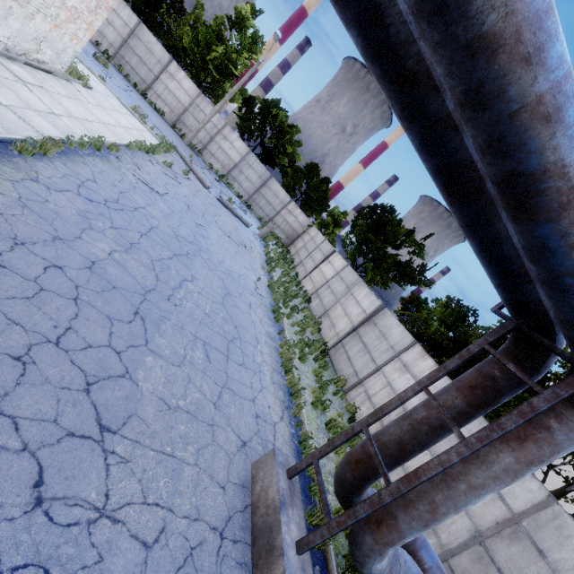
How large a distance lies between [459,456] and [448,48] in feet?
12.9

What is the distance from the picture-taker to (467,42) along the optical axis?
161cm

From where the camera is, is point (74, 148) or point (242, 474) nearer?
point (242, 474)

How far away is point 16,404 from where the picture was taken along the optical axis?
3.06 m

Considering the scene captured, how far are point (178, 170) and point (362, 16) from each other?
1569 cm

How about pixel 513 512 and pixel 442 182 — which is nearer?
pixel 442 182

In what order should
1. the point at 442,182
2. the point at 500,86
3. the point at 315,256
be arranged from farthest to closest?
the point at 315,256 > the point at 442,182 > the point at 500,86

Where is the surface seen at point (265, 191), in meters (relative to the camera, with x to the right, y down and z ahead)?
(-2.12, -9.23, 27.72)

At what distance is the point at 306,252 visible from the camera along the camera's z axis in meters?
25.7

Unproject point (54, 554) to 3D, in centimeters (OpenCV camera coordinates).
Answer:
(-207, 238, 255)

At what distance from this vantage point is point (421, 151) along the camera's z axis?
2.78 meters

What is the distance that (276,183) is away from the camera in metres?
27.5

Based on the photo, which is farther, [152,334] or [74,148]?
[74,148]

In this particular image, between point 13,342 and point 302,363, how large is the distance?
858 cm

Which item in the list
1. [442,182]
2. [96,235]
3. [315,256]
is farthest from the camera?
[315,256]

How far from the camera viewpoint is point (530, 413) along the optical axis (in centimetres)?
318

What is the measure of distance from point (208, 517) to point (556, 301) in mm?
4820

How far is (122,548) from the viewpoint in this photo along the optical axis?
116 inches

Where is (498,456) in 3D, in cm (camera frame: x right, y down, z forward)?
(259, 209, 353)

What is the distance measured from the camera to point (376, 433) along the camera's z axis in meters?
4.80

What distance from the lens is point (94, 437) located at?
3.45m

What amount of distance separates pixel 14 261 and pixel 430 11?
18.2ft

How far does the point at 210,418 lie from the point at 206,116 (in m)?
24.6
